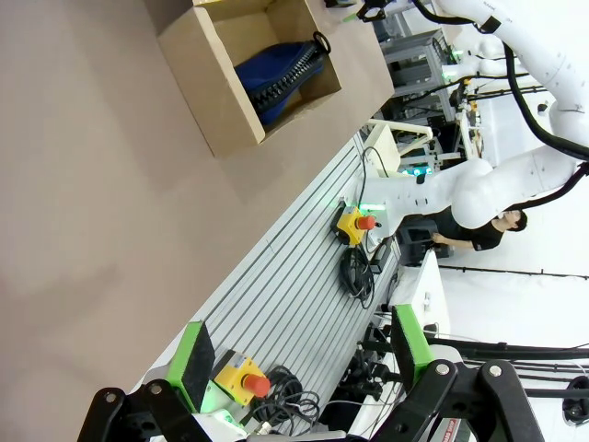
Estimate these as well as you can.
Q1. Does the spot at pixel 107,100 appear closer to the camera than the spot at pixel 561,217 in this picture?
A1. yep

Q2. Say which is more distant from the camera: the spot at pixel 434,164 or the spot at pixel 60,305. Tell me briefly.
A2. I think the spot at pixel 434,164.

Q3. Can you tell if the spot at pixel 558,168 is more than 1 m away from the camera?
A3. nope

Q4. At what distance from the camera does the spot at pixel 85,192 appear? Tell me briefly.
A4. That's 0.296 m.

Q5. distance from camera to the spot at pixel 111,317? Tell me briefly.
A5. It's about 0.315 m away.

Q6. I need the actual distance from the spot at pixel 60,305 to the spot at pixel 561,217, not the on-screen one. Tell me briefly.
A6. Close to 3.485 m.

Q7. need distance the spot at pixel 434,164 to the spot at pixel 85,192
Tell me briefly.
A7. Approximately 2.758 m.

